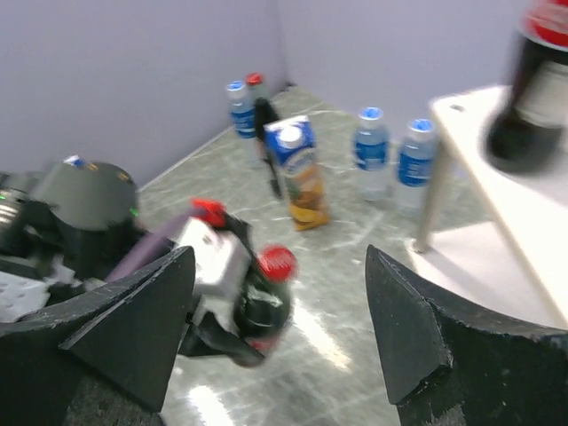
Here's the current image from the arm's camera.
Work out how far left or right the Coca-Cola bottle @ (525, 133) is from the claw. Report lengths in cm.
18.3 to the right
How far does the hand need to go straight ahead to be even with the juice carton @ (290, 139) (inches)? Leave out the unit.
13.3
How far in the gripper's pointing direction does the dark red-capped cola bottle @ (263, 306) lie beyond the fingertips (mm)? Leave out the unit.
52
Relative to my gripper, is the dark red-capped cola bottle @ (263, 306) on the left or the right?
left
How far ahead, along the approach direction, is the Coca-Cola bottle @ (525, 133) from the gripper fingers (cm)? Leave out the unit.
13.4
